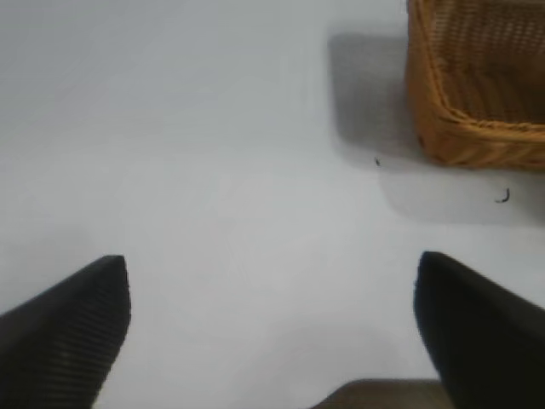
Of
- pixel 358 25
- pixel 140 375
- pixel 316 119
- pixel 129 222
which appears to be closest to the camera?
pixel 140 375

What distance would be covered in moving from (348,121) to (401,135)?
5.8 centimetres

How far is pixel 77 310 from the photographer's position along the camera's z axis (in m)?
0.09

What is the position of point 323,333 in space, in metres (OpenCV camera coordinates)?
(0.037, 0.114, 0.357)

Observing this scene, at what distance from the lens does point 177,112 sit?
0.46m

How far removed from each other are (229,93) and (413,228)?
0.24m

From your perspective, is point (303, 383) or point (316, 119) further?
point (316, 119)

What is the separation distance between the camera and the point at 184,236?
0.39 metres

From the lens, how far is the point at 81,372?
3.78 inches

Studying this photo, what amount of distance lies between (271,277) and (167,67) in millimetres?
271

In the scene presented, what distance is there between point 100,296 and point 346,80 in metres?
0.45

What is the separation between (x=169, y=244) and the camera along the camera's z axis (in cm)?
38.7

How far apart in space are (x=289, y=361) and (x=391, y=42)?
398mm

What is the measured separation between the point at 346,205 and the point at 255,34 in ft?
0.82

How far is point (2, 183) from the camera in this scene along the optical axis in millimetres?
405

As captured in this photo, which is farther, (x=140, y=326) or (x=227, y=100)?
(x=227, y=100)

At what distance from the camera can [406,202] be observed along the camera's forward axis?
42.9cm

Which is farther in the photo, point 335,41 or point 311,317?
point 335,41

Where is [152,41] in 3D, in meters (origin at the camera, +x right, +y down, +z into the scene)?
(-0.145, -0.177, 0.515)

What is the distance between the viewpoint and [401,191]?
435mm

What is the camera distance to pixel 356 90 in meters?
0.50

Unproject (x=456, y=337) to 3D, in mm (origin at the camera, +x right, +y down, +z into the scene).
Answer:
(41, 33, 102)

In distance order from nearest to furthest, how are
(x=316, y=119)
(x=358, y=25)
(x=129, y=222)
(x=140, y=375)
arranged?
(x=140, y=375), (x=129, y=222), (x=316, y=119), (x=358, y=25)
